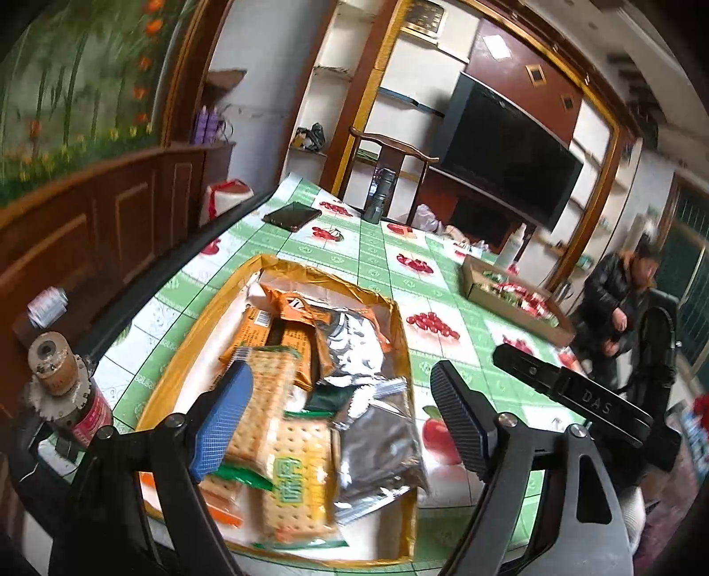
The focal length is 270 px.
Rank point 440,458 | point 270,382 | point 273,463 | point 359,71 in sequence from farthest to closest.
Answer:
point 359,71 > point 440,458 > point 270,382 > point 273,463

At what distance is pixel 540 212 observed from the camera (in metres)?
1.609

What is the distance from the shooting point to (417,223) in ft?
5.213

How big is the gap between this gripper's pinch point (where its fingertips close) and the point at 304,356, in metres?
0.114

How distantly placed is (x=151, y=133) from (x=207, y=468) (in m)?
1.403

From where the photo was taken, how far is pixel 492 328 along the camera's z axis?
0.448 metres

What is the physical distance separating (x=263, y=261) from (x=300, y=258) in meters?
0.126

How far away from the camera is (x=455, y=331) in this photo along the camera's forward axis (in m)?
0.399

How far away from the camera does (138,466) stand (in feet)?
0.156

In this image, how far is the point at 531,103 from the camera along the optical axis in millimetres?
1233

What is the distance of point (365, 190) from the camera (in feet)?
5.345

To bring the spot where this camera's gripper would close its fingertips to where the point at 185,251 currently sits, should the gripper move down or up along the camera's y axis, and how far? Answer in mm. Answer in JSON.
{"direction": "up", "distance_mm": 90}

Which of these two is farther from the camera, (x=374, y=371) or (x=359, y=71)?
(x=359, y=71)

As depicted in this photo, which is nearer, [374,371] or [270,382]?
[270,382]

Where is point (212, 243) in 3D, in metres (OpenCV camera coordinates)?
(-0.197, -0.072, 0.382)

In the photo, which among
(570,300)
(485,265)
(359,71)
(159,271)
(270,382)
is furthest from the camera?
(570,300)

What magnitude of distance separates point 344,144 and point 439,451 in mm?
1591

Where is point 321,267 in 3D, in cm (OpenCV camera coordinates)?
(-3.0, -3.6, 43.3)

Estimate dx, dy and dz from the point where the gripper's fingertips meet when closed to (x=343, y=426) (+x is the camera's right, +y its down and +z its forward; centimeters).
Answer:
(0.2, 5.8, 4.1)

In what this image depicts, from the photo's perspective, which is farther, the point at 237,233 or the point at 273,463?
the point at 237,233

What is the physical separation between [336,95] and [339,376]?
1682 mm

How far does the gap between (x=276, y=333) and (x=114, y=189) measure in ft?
3.466

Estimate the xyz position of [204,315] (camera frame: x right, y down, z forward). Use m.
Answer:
(-0.115, 0.021, 0.210)

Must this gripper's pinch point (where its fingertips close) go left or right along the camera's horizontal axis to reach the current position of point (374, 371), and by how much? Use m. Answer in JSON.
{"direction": "right", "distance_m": 0.031}

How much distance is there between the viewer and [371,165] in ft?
5.041

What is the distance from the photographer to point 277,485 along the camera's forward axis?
5.34 inches

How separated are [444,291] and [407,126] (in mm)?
1437
